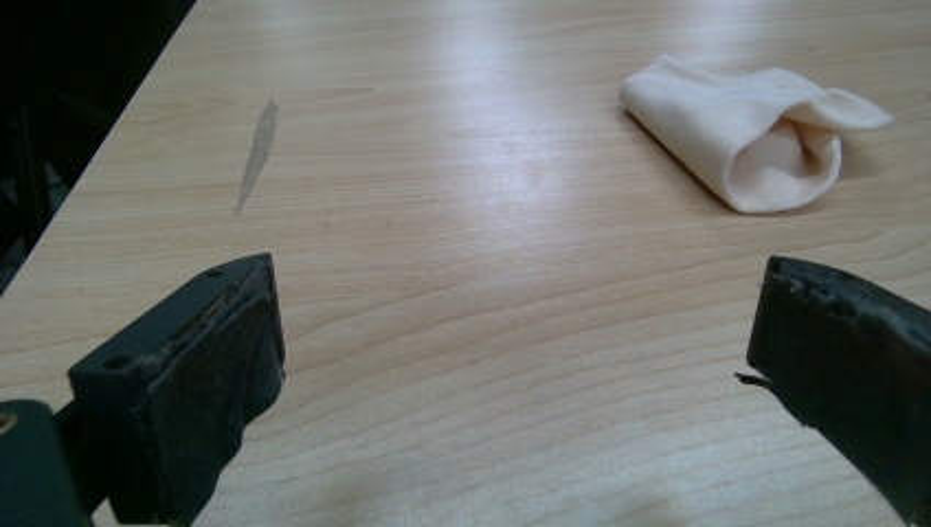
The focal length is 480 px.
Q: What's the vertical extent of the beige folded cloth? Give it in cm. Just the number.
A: 3.3
